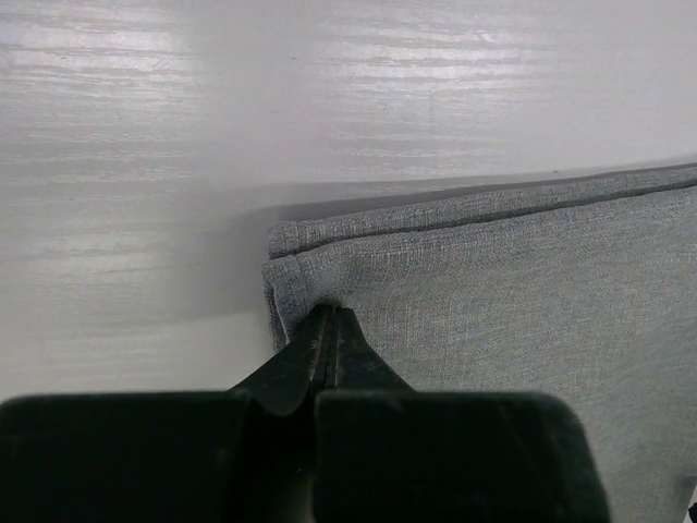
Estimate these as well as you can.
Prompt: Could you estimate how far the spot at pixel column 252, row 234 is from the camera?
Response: ~14.2 centimeters

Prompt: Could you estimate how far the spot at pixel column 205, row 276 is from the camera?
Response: ~14.5 centimeters

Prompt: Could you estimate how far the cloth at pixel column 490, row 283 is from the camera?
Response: ~18.6 centimeters

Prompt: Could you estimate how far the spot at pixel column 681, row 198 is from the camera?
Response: ~18.2 centimeters

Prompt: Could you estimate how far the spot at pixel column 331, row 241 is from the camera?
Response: ~15.1 centimeters

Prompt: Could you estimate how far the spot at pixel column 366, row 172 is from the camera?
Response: ~14.2 centimeters

